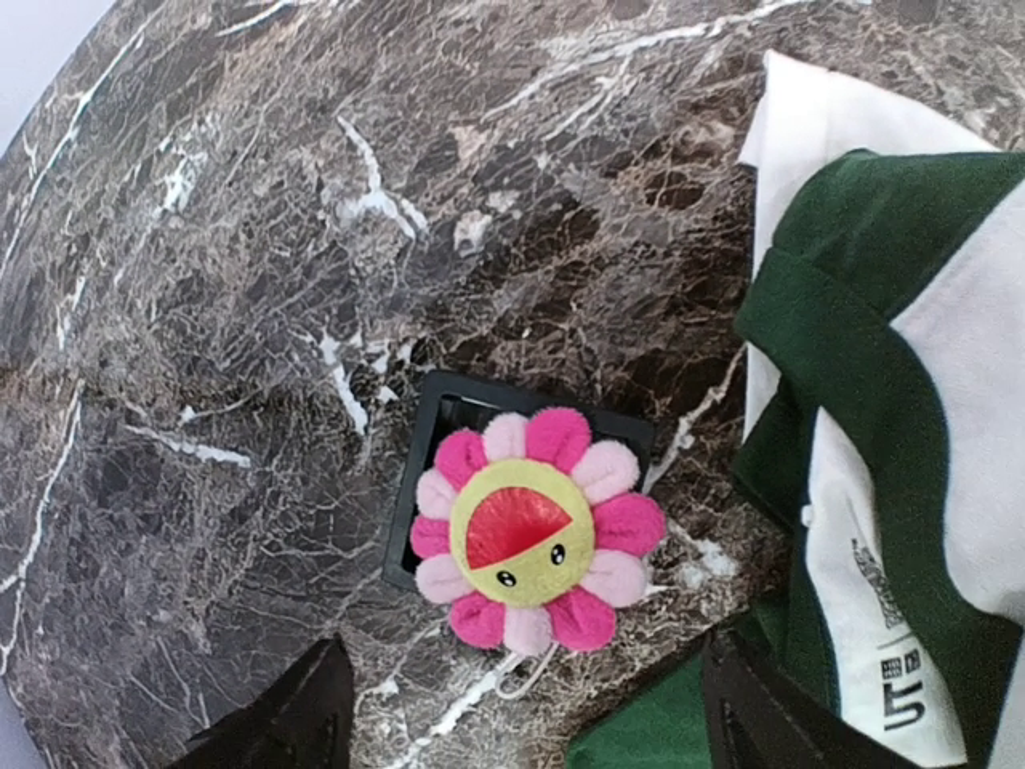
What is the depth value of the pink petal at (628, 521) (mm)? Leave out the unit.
137
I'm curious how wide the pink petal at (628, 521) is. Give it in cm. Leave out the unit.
1.9
